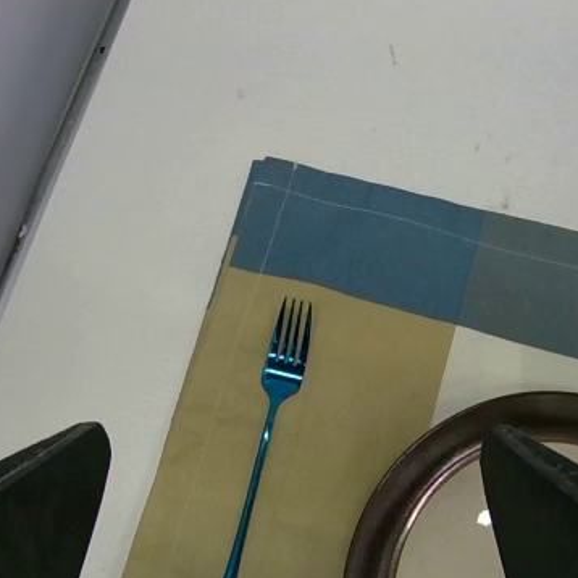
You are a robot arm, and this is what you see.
**Would you need to slide right to line up with the fork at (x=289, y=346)?**
No

**Give me the fingertip distance to the placemat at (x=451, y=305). A rough figure will do.**
About 251 mm

**Tell me whether the jaws would still fall short of the fork once pushed 210 mm along their axis.**
No

